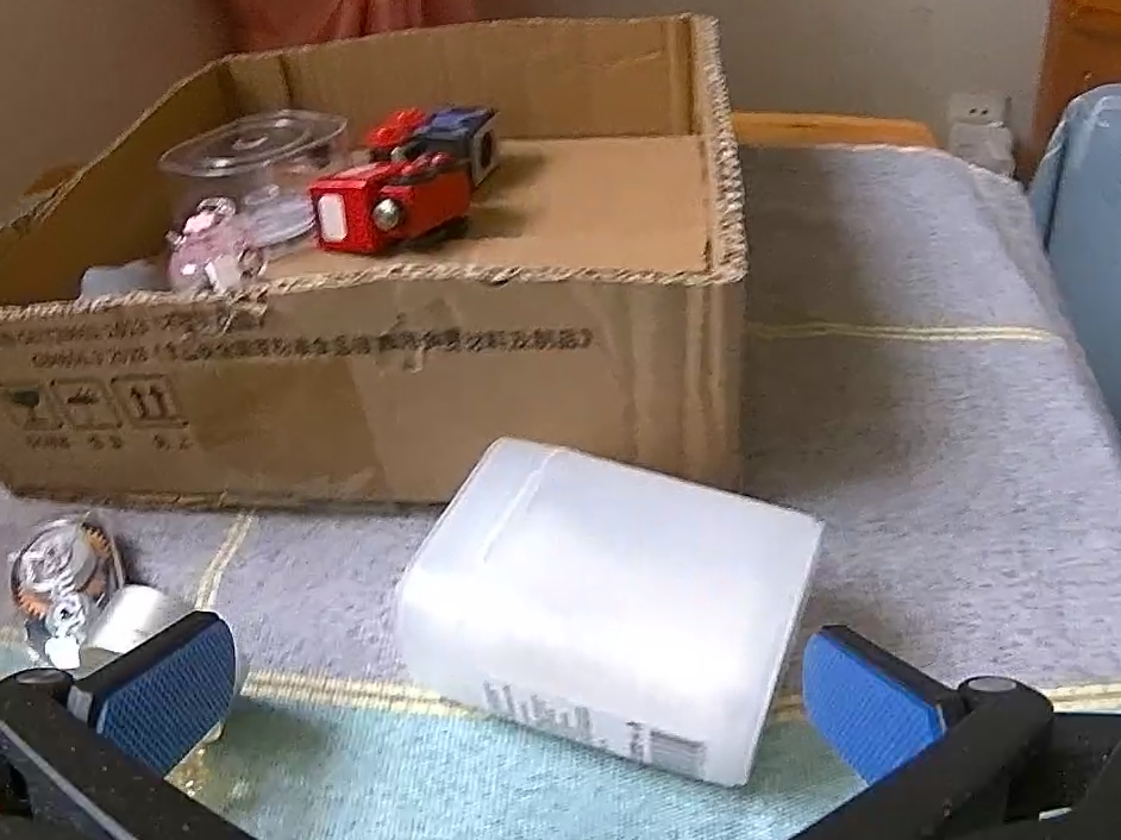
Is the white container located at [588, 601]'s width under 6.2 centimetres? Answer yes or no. no
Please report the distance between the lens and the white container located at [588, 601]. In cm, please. 18
